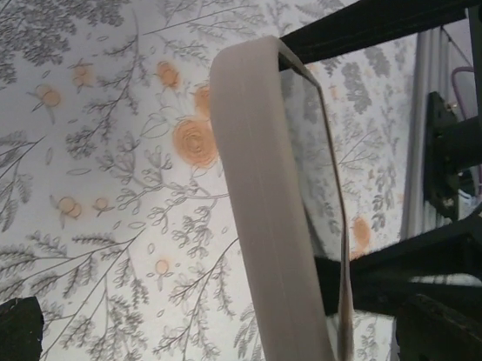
From the hand camera, give the cream-cased phone located at 269,113's vertical offset from the gripper centerline. Give it in centimetres. Positive means up. 5
What side-to-side motion aligns the claw with the cream-cased phone located at 269,113 (centimetres)? Count left as positive. -1
